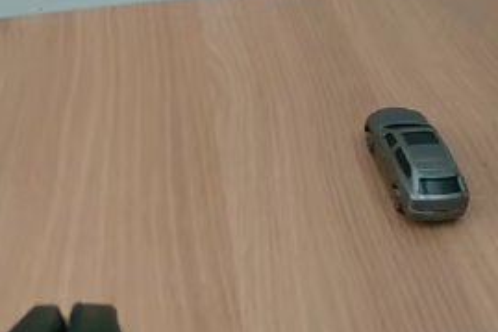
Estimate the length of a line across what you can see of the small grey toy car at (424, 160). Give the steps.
Actual span: about 2.6 cm
Edges: (386, 179), (446, 150)
Span in the image = sqrt((446 - 386)^2 + (179 - 150)^2) = 67 px
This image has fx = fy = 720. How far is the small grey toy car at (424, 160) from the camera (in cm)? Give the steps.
Depth = focal length * actual span / span in the image = 720 * 2.6 / 67 = 27.9 cm
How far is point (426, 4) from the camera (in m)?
0.437
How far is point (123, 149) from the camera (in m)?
0.354
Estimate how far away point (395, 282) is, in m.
0.270
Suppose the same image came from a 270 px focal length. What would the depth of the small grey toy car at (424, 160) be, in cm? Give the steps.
Depth = focal length * actual span / span in the image = 270 * 2.6 / 67 = 10.5 cm
